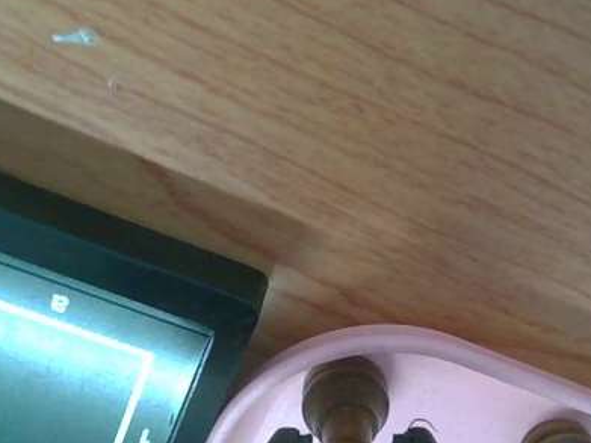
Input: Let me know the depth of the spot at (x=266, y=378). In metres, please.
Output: It's roughly 0.101 m from the lens.
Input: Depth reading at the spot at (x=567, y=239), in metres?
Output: Its depth is about 0.106 m.
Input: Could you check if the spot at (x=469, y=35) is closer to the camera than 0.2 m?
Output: yes
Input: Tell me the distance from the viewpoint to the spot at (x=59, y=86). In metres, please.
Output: Maybe 0.102 m.
